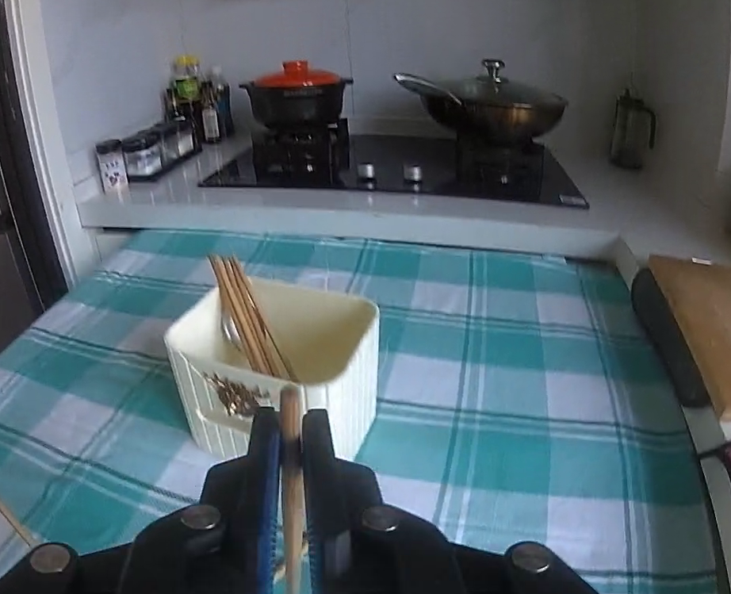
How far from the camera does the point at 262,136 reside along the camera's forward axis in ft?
3.387

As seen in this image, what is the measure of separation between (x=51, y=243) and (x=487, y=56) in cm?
113.3

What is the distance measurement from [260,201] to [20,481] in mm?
614

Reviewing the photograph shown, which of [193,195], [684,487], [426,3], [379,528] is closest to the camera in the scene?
[379,528]

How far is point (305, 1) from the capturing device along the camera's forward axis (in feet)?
3.678

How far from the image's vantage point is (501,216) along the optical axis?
77.8 cm

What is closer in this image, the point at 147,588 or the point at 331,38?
the point at 147,588

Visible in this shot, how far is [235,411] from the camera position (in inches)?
14.85

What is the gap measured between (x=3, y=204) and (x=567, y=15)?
1.431 meters

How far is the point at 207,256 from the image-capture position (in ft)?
2.549

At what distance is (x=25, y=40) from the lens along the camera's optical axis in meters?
0.635

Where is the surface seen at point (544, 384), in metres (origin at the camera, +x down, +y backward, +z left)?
(0.097, -0.519, -0.204)

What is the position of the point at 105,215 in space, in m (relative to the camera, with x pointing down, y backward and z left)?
(-0.167, -0.878, 0.522)

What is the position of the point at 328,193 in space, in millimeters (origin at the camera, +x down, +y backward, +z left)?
(-186, -865, 64)

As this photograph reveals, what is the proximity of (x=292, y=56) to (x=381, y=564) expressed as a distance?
134.2 cm

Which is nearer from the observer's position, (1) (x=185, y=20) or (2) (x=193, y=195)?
(2) (x=193, y=195)

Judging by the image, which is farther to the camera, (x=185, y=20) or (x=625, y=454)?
(x=185, y=20)

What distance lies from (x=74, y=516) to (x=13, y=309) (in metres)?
0.914

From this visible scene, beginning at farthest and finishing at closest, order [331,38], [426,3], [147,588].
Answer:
[331,38] → [426,3] → [147,588]

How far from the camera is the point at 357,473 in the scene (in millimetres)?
103

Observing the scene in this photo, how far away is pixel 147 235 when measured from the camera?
84.9 centimetres

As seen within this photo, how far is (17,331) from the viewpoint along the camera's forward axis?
1038 millimetres

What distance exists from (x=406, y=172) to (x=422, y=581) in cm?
86.6
